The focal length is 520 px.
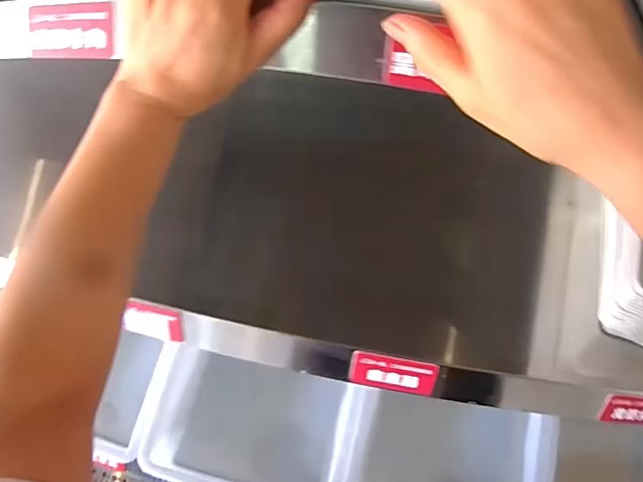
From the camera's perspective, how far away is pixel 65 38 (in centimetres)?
31.4

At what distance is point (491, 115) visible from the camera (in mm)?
204

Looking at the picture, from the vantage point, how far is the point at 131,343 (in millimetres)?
769

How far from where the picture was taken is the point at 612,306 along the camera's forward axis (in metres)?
0.426

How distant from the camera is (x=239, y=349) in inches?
20.20

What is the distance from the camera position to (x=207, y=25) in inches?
9.82

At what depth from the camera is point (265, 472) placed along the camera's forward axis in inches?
29.99

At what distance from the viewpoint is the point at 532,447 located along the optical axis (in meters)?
0.682

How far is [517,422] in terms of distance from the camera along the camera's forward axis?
2.436ft
